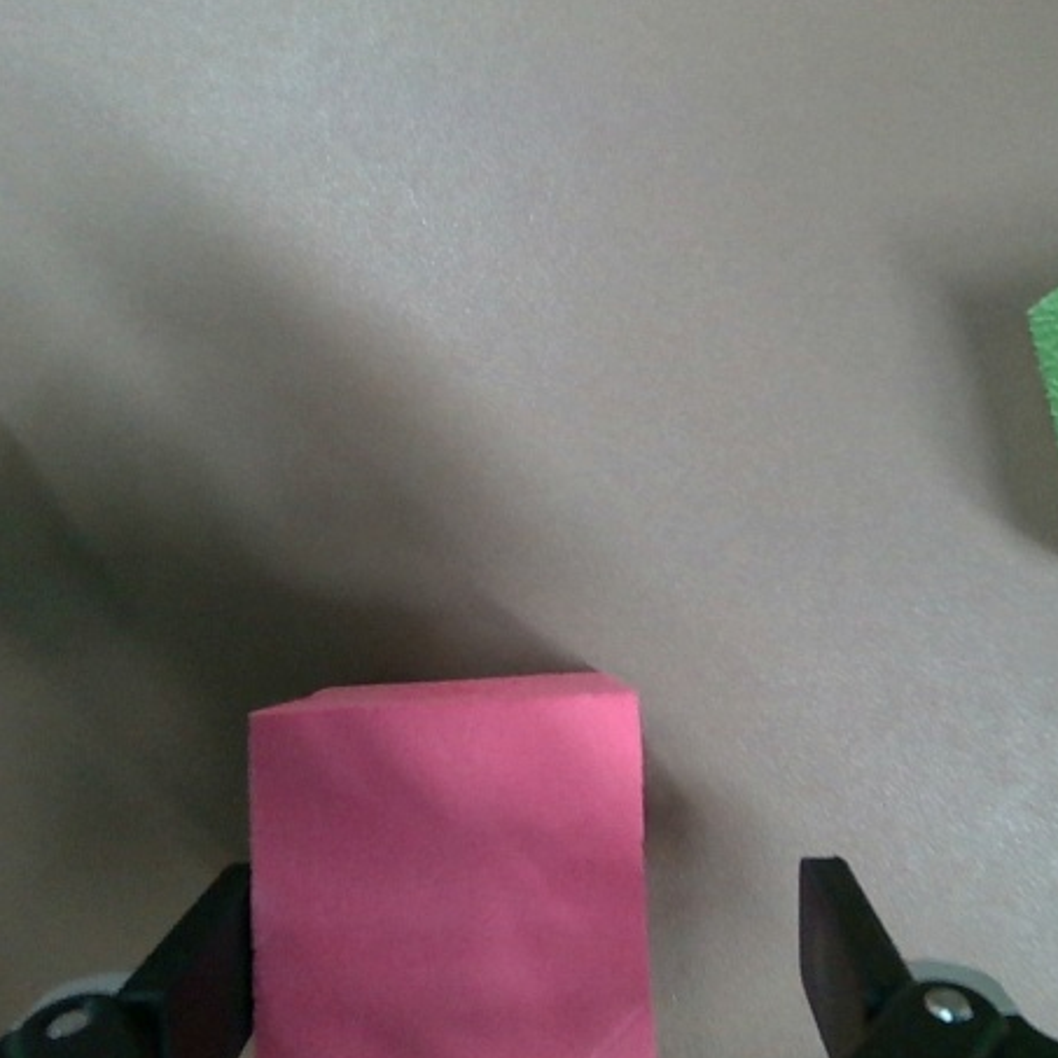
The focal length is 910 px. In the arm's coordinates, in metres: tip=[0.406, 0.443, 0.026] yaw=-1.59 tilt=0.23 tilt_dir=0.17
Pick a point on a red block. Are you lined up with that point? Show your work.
Red block: pixel (454, 884)
Spot straight below the gripper: (538, 874)
Error right in the picture ≈ -0.009 m
Error up in the picture ≈ 0.007 m
Picture right, in the arm's axes = (cos(yaw), sin(yaw)) = (cos(-1.59), sin(-1.59)) = (-0.019, -1.000)
Picture up, in the arm's axes = (-sin(yaw), cos(yaw)) = (1.000, -0.019)
Move = error right × picture right + error up × picture up = -0.009 × (-0.019, -1.000) + 0.007 × (1.000, -0.019) = (0.007, 0.009) m
New position = tip + move = (0.406, 0.443) + (0.007, 0.009) = (0.413, 0.452) m
Distance to move = √(0.007² + 0.009²) = 0.011 m
Lined up (within 0.02 m)? 0.011 < 0.02, so yes
